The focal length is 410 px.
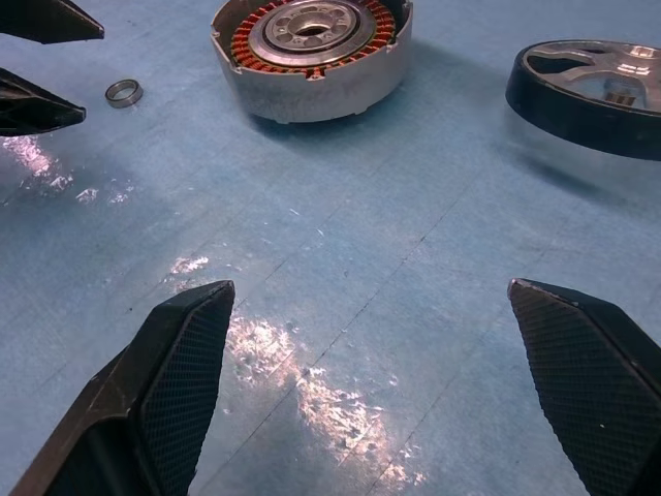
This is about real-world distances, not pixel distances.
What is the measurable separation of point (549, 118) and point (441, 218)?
0.191 ft

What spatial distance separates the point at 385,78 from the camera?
0.193 meters

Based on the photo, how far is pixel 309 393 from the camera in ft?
0.452

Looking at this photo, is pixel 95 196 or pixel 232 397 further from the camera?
pixel 95 196

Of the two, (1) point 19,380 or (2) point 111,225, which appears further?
(2) point 111,225

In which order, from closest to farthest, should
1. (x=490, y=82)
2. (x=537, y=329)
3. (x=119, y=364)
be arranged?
(x=119, y=364) < (x=537, y=329) < (x=490, y=82)

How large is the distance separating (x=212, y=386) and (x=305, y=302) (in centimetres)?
7.3

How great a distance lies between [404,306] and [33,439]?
0.445 feet

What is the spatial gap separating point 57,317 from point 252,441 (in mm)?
96

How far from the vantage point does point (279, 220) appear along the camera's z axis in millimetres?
179

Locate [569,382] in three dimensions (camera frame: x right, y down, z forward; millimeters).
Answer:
(46, 26, 78)

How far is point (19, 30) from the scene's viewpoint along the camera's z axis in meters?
0.200

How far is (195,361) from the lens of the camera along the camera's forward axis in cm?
7.7

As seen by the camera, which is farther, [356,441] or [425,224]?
[425,224]

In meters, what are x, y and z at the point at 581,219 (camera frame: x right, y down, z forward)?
(0.105, -0.013, 0.168)

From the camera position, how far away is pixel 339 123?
0.209 m

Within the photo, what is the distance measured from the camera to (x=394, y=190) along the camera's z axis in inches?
7.17

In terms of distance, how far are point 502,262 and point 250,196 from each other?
0.111 m

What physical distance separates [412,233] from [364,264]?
0.082 feet

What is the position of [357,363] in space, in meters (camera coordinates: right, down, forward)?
(0.010, 0.039, 0.142)

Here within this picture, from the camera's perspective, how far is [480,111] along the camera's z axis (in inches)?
8.17

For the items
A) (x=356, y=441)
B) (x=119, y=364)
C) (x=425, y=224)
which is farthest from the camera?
(x=425, y=224)

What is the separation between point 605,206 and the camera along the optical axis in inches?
6.70
